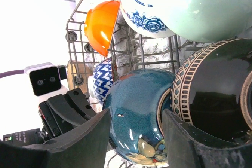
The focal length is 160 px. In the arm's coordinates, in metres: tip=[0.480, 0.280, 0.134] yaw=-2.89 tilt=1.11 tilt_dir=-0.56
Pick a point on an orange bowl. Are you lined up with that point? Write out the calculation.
Orange bowl: pixel (102, 24)
Where the gripper would land, going straight down: (143, 110)
Error right in the picture ≈ -0.178 m
Error up in the picture ≈ 0.117 m
Picture right, in the arm's axes = (cos(yaw), sin(yaw)) = (cos(-2.89), sin(-2.89)) = (-0.969, -0.249)
Picture up, in the arm's axes = (-sin(yaw), cos(yaw)) = (0.249, -0.969)
Move = error right * picture right + error up * picture up = -0.178 * (-0.969, -0.249) + 0.117 * (0.249, -0.969) = (0.202, -0.069) m
Target = tip + move = (0.480, 0.280) + (0.202, -0.069) = (0.682, 0.211) m
Distance to move = sqrt(0.202^2 + (-0.069)^2) = 0.213 m
Lined up (within 0.02 m)? 0.213 >= 0.02, so no
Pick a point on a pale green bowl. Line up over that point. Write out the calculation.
Pale green bowl: pixel (201, 15)
Where the gripper would land, going straight down: (143, 110)
Error right in the picture ≈ 0.034 m
Error up in the picture ≈ 0.082 m
Picture right, in the arm's axes = (cos(yaw), sin(yaw)) = (cos(-2.89), sin(-2.89)) = (-0.969, -0.249)
Picture up, in the arm's axes = (-sin(yaw), cos(yaw)) = (0.249, -0.969)
Move = error right * picture right + error up * picture up = 0.034 * (-0.969, -0.249) + 0.082 * (0.249, -0.969) = (-0.013, -0.088) m
Target = tip + move = (0.480, 0.280) + (-0.013, -0.088) = (0.467, 0.192) m
Distance to move = sqrt((-0.013)^2 + (-0.088)^2) = 0.089 m
Lined up before the move (within 0.02 m)? 0.089 >= 0.02, so no
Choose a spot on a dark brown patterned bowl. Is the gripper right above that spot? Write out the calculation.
Dark brown patterned bowl: pixel (223, 82)
Where the gripper would land, going straight down: (143, 110)
Error right in the picture ≈ 0.062 m
Error up in the picture ≈ 0.031 m
Picture right, in the arm's axes = (cos(yaw), sin(yaw)) = (cos(-2.89), sin(-2.89)) = (-0.969, -0.249)
Picture up, in the arm's axes = (-sin(yaw), cos(yaw)) = (0.249, -0.969)
Move = error right * picture right + error up * picture up = 0.062 * (-0.969, -0.249) + 0.031 * (0.249, -0.969) = (-0.052, -0.045) m
Target = tip + move = (0.480, 0.280) + (-0.052, -0.045) = (0.428, 0.235) m
Distance to move = sqrt((-0.052)^2 + (-0.045)^2) = 0.069 m
Lined up (within 0.02 m)? 0.069 >= 0.02, so no
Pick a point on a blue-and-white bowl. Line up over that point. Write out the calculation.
Blue-and-white bowl: pixel (102, 78)
Where the gripper would land, going straight down: (143, 110)
Error right in the picture ≈ -0.163 m
Error up in the picture ≈ 0.017 m
Picture right, in the arm's axes = (cos(yaw), sin(yaw)) = (cos(-2.89), sin(-2.89)) = (-0.969, -0.249)
Picture up, in the arm's axes = (-sin(yaw), cos(yaw)) = (0.249, -0.969)
Move = error right * picture right + error up * picture up = -0.163 * (-0.969, -0.249) + 0.017 * (0.249, -0.969) = (0.162, 0.024) m
Target = tip + move = (0.480, 0.280) + (0.162, 0.024) = (0.642, 0.304) m
Distance to move = sqrt(0.162^2 + 0.024^2) = 0.164 m
Lined up before the move (within 0.02 m)? 0.164 >= 0.02, so no
